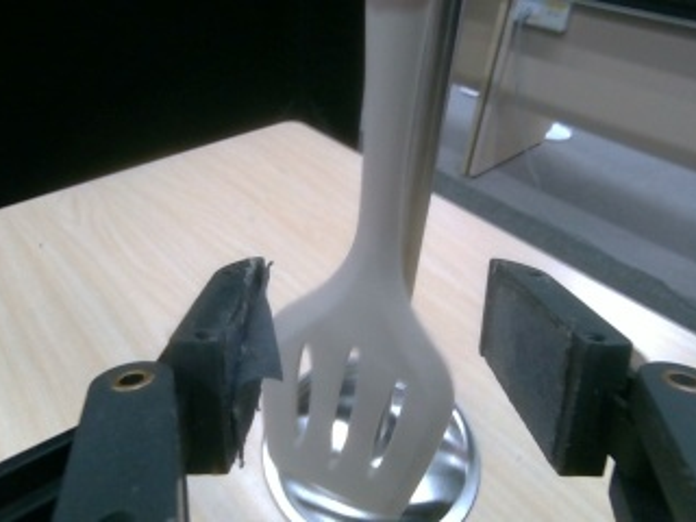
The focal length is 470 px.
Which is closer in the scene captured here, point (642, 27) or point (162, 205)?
point (162, 205)

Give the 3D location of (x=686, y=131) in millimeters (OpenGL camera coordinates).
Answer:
(986, 378, -1402)

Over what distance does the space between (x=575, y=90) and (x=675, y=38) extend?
0.959 feet

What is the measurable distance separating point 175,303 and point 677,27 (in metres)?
1.53

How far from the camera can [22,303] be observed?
0.39 meters

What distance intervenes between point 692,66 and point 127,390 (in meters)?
1.69

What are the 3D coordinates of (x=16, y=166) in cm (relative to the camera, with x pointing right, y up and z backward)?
(-44.2, 12.6, -61.1)

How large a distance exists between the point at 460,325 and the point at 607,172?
2.00m

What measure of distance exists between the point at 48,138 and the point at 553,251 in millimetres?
1497

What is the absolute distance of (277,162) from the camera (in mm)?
600

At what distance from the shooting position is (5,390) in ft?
1.08

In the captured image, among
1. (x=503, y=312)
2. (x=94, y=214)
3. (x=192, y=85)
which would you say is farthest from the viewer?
(x=192, y=85)

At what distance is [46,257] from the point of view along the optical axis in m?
0.43

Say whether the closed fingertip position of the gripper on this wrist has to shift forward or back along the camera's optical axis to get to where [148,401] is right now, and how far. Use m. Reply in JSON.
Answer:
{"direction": "back", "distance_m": 0.053}

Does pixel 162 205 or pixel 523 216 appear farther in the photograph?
pixel 523 216

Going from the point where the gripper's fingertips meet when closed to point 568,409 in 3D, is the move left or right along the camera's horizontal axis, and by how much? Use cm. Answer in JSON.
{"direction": "right", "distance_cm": 2.9}

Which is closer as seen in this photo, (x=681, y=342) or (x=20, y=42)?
(x=681, y=342)

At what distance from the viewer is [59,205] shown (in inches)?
19.49

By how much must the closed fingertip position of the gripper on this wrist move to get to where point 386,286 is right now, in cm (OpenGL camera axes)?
(0.7, -0.2, -4.3)

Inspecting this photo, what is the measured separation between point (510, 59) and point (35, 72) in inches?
58.92

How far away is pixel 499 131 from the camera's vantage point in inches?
74.48

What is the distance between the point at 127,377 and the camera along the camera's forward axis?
0.07 metres

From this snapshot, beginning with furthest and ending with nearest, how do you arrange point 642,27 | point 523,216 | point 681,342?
point 523,216 → point 642,27 → point 681,342

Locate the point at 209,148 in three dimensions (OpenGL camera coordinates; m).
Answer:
(-0.181, 0.147, -0.614)

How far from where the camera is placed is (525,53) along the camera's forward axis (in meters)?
1.60

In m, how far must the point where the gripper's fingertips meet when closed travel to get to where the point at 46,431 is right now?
0.31

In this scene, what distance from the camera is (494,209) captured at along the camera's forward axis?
5.880ft
